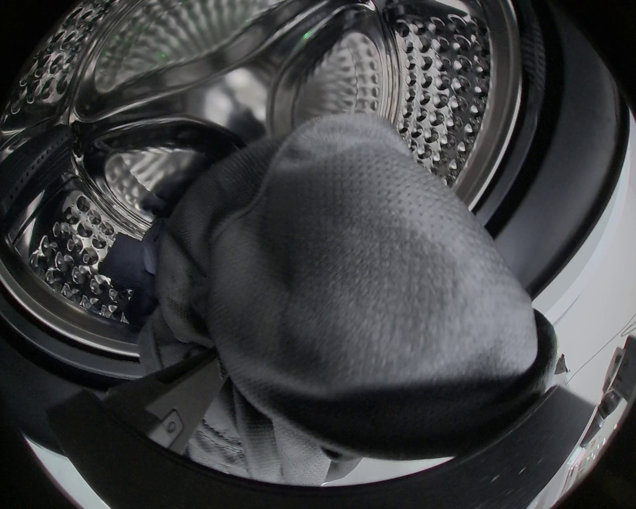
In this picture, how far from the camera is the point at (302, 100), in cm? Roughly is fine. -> 18 cm
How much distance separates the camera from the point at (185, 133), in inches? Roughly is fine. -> 6 in
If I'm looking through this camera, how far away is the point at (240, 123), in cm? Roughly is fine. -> 17 cm
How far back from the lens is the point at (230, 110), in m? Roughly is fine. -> 0.16 m
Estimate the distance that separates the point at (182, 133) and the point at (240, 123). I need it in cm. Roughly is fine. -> 8 cm
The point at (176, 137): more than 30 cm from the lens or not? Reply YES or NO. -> NO
